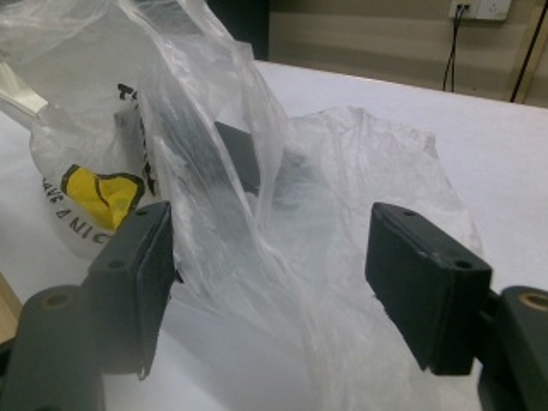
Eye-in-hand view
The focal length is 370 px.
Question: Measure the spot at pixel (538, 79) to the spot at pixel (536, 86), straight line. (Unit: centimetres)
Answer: Roughly 2.4 centimetres.

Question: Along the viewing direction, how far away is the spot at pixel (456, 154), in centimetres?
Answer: Roughly 35.2 centimetres.

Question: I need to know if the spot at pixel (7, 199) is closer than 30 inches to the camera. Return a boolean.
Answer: True

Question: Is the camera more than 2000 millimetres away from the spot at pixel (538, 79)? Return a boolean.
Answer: False

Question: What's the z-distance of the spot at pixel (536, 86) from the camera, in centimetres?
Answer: Roughly 137.2 centimetres.

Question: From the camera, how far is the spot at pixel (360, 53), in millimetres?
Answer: The spot at pixel (360, 53) sits about 1614 millimetres away.

